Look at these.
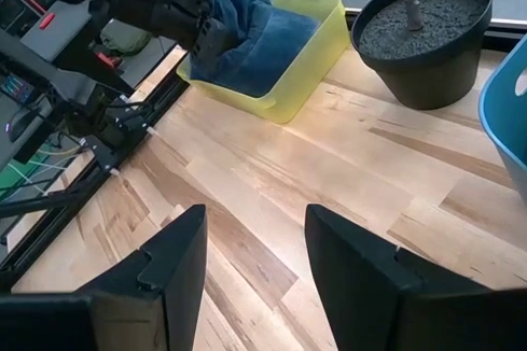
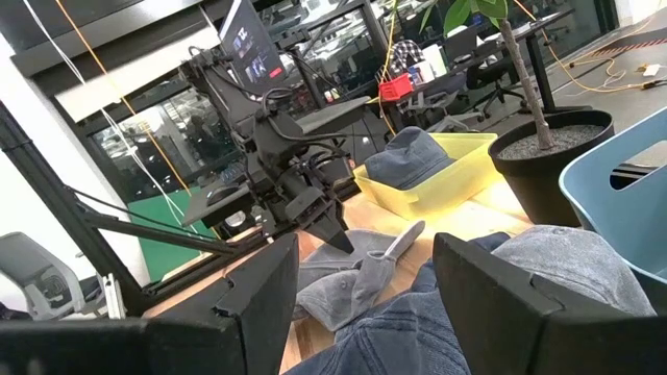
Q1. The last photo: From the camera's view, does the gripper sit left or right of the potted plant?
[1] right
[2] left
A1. 2

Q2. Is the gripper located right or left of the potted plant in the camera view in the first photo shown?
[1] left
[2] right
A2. 1

